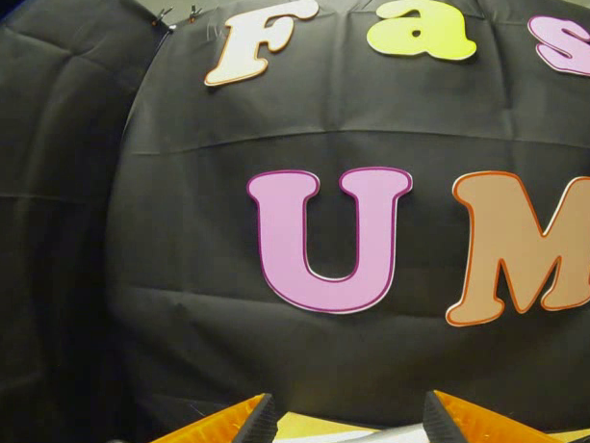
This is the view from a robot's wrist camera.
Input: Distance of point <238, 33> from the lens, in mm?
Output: 661 mm
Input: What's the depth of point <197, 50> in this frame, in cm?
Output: 69.8 cm
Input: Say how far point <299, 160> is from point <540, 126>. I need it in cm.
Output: 46.5 cm
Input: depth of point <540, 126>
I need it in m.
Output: 0.398 m
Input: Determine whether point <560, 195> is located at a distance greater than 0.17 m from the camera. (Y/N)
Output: Y
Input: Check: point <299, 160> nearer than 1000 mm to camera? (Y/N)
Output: Y
